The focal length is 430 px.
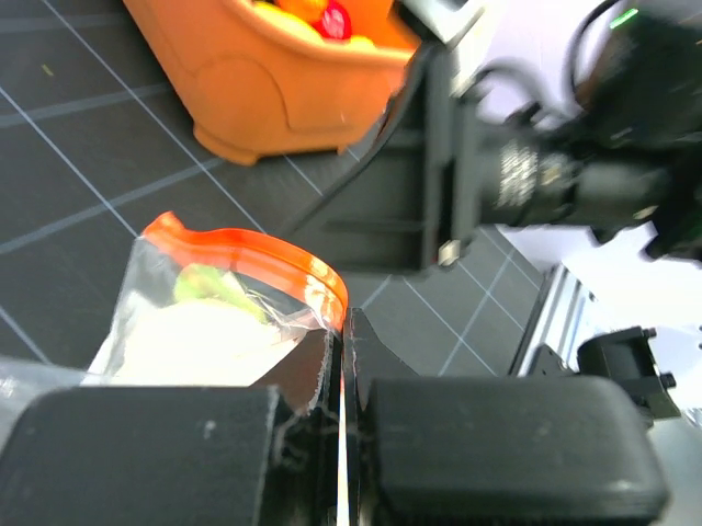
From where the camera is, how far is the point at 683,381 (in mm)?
356

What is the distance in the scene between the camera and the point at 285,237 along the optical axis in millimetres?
208

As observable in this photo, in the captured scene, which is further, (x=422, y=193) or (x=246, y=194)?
(x=246, y=194)

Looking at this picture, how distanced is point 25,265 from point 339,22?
17.10 inches

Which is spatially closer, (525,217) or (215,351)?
(215,351)

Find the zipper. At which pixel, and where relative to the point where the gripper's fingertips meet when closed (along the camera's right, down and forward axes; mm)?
(274, 250), offset (-19, -23, -24)

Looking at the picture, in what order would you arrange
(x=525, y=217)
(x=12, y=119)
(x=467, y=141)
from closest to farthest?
(x=467, y=141) → (x=525, y=217) → (x=12, y=119)

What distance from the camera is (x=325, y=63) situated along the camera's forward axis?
0.368 meters

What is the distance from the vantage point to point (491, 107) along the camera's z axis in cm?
62.5

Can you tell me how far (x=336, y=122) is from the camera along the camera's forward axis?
471 millimetres

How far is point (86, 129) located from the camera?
389 millimetres

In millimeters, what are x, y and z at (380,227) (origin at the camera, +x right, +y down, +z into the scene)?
(13, -18, 205)

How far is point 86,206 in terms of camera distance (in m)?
0.351

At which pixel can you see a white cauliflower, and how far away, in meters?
(192,349), 0.130 meters

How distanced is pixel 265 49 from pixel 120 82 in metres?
0.194

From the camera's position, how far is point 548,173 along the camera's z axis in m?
0.215

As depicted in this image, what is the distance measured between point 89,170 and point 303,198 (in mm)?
209

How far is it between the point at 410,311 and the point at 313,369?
1.302ft

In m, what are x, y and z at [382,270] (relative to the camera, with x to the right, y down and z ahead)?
(0.015, 0.002, 0.210)
